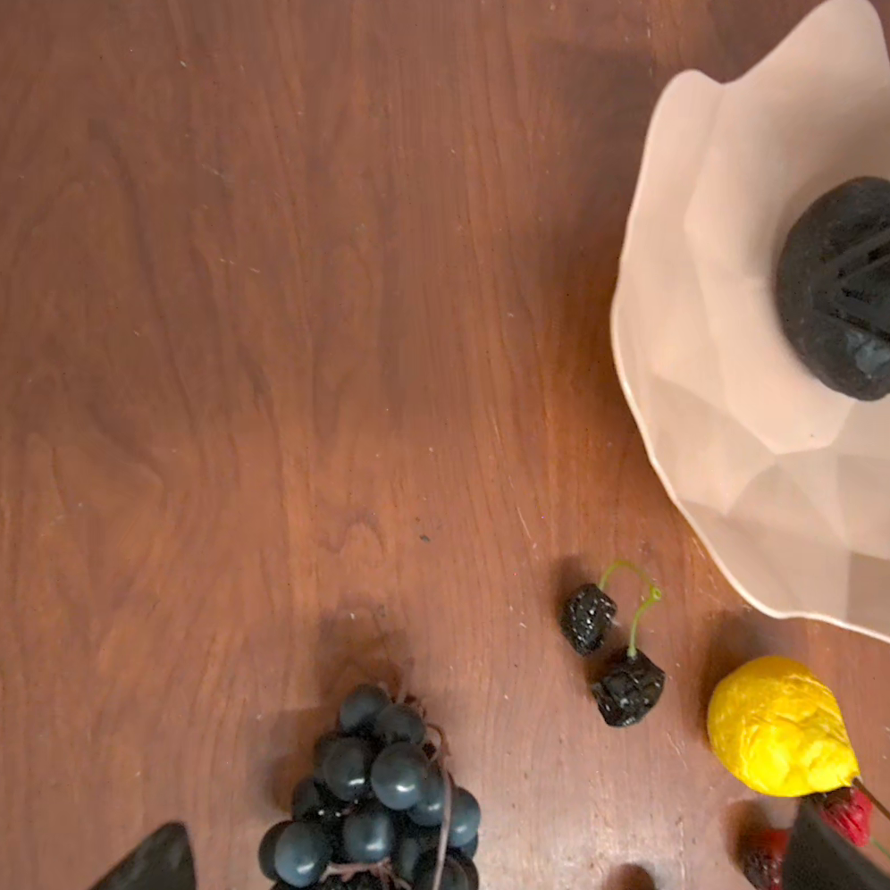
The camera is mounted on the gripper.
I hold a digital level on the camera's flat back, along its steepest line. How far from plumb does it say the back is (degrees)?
77°
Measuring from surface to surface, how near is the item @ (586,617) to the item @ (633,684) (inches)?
0.4 inches
